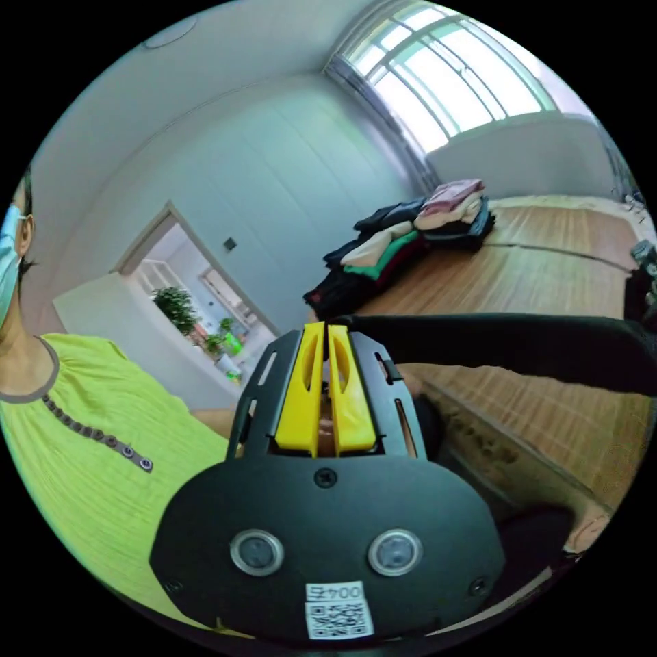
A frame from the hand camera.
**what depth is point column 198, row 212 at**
Roughly 1.49 meters

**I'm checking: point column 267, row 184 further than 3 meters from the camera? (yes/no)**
No

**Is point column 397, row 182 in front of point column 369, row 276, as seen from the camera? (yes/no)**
No

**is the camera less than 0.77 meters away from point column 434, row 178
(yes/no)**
No

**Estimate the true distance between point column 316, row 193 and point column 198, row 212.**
Roughly 1.29 meters

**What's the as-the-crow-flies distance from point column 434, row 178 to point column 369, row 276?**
Roughly 2.15 meters

